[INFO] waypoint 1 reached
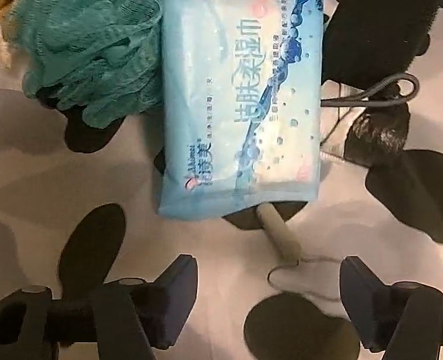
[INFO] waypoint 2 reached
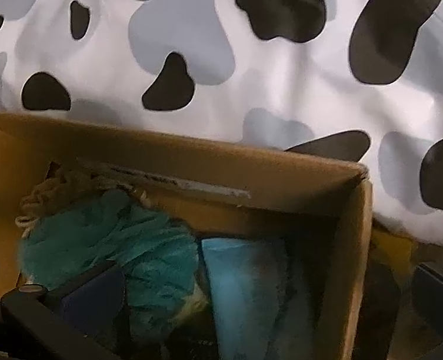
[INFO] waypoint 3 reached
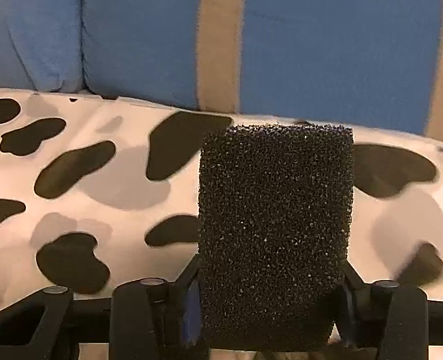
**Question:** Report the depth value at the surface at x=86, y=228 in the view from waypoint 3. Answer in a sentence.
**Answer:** The distance from the camera to the surface at x=86, y=228 in the view from waypoint 3 is 14.2 inches.

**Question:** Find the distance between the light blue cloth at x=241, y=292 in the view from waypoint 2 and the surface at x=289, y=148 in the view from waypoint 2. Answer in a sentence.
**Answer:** The surface at x=289, y=148 in the view from waypoint 2 lies at a distance from the light blue cloth at x=241, y=292 in the view from waypoint 2 of about 3.8 inches.

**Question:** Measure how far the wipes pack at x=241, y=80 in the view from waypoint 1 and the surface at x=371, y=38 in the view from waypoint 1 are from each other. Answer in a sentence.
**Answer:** The straight-line distance between the wipes pack at x=241, y=80 in the view from waypoint 1 and the surface at x=371, y=38 in the view from waypoint 1 is 2.9 inches.

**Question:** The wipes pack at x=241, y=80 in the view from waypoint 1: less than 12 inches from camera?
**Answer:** Yes.

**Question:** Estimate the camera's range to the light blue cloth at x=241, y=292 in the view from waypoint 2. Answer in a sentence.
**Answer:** The light blue cloth at x=241, y=292 in the view from waypoint 2 is at a depth of 10.9 inches.

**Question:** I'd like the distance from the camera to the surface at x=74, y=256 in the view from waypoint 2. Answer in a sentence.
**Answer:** From where the picture was taken, the surface at x=74, y=256 in the view from waypoint 2 is about 10.5 inches away.

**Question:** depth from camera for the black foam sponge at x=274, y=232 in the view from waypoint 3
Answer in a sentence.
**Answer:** The camera sees the black foam sponge at x=274, y=232 in the view from waypoint 3 at a depth of 4.1 inches.

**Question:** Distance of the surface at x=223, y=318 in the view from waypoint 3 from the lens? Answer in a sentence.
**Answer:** Relative to the camera, the surface at x=223, y=318 in the view from waypoint 3 sits at a depth of 4.2 inches.

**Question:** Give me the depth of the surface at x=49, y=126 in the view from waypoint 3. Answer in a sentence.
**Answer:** The camera is separated from the surface at x=49, y=126 in the view from waypoint 3 by 18.1 inches.

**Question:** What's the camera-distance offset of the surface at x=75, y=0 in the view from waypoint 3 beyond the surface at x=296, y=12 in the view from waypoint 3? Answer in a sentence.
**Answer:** From the viewpoint, the surface at x=75, y=0 in the view from waypoint 3 is farther than the surface at x=296, y=12 in the view from waypoint 3 by approximately 4.2 inches.

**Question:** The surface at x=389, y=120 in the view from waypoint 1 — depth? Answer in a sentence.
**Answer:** The distance from the camera to the surface at x=389, y=120 in the view from waypoint 1 is 8.5 inches.

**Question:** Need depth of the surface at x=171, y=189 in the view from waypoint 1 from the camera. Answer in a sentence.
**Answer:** The surface at x=171, y=189 in the view from waypoint 1 sits 7.7 inches from the camera.

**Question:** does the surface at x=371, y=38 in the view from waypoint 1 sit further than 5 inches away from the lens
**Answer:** Yes.

